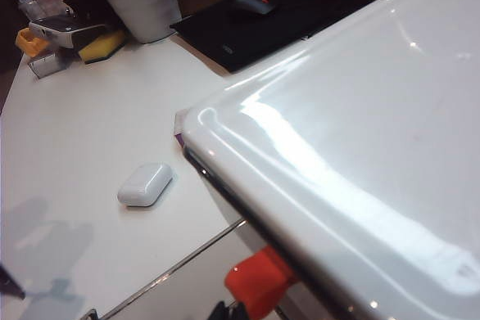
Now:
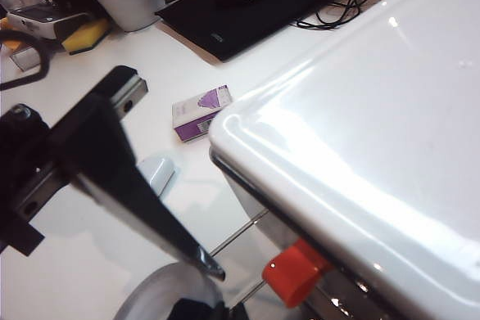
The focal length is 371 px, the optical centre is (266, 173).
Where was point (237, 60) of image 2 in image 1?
[245, 72]
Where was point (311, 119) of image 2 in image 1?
[291, 112]
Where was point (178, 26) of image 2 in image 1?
[191, 38]
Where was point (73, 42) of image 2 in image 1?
[89, 52]
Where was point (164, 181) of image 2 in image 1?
[160, 187]
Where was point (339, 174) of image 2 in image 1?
[312, 169]
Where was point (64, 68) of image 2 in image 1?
[78, 76]
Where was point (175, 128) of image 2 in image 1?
[176, 135]
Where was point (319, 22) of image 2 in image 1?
hidden
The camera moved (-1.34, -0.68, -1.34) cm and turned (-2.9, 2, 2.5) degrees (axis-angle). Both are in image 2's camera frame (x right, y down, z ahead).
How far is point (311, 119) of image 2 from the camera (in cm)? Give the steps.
Match in image 1: (291, 112)
Lens distortion: small
Without the rotation = (291, 112) rotated by (2.9, -2, -2.5) degrees = (275, 92)
Shift in x = 275 − 311 = -36 px
Pixels from centre = 275 − 266 = 9 px
Depth = (focal length × move right − pixels from centre × move ahead) / shift = (371 × (-1.34) − 9 × (-1.34)) / (-36) = (-497.14 − (-12.06)) / (-36) = -485.08 / (-36) = 13.5 cm
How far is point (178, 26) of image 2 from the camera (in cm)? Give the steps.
Match in image 1: (191, 38)
Lens distortion: small
Without the rotation = (191, 38) rotated by (2.9, -2, -2.5) degrees = (169, 19)
Shift in x = 169 − 178 = -9 px, too small to triangulate
Estimated depth ≈ 70.7 cm
